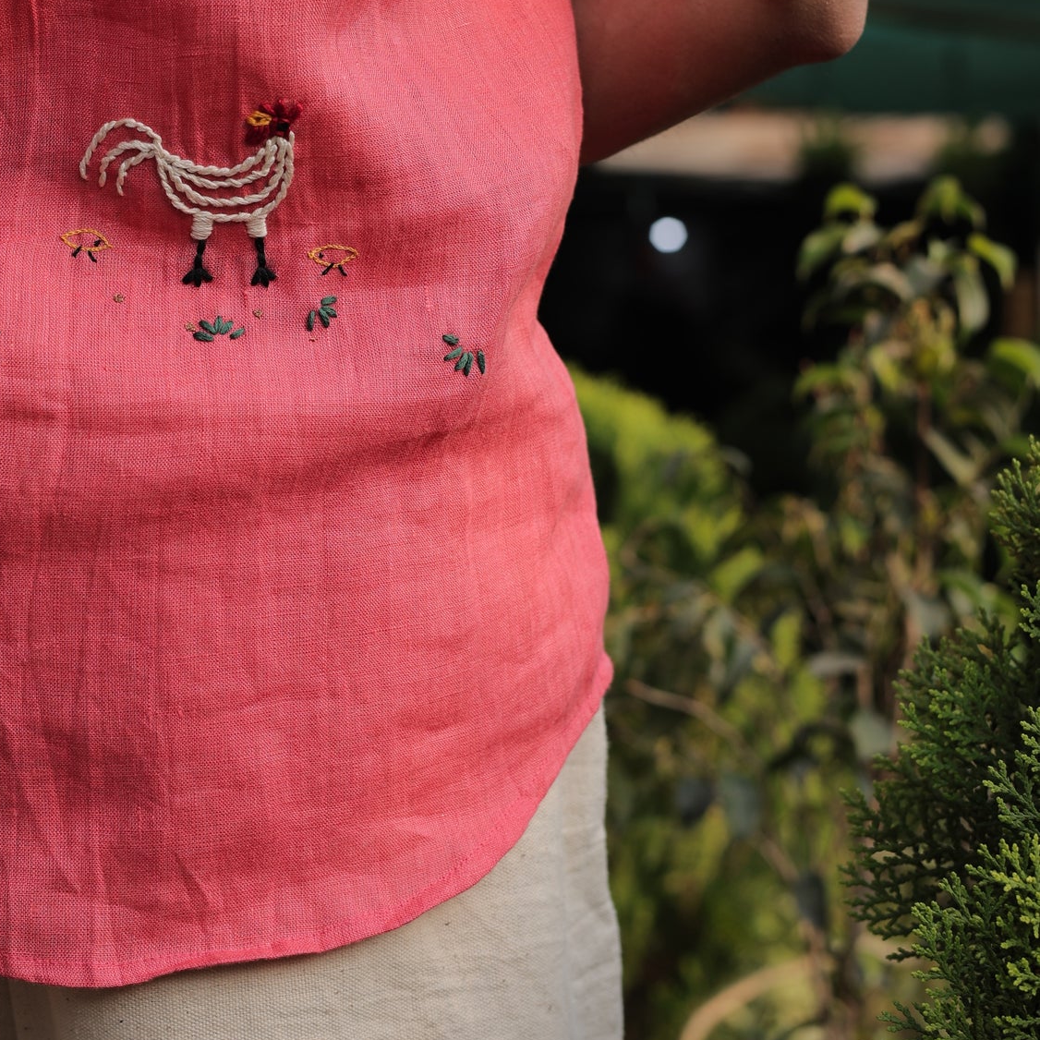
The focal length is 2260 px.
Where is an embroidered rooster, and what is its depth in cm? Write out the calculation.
Position in the image: (214, 183)
Edges: (82, 159), (284, 191)
Size in the image = sqrt((284 - 82)^2 + (191 - 159)^2) = 205 px
Actual size ≈ 7.0 cm
Depth = focal length * actual size / size in the image = 2260 * 7.0 / 205 = 77.2 cm
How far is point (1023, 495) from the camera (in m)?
0.804
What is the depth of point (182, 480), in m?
0.749
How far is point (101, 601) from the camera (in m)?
0.755
